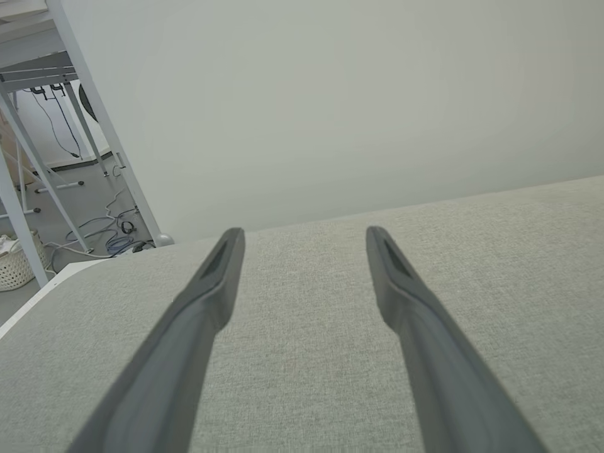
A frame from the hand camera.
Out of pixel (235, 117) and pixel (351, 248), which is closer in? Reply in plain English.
Pixel (351, 248) sits closer.
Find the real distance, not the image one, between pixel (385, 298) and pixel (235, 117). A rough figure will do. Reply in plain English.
Roughly 23 inches.
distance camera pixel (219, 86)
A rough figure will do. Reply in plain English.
Maybe 22 inches.
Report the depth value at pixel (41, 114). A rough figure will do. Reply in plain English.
Its depth is about 85 inches.
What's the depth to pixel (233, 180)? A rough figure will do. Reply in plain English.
It's roughly 27 inches from the lens.
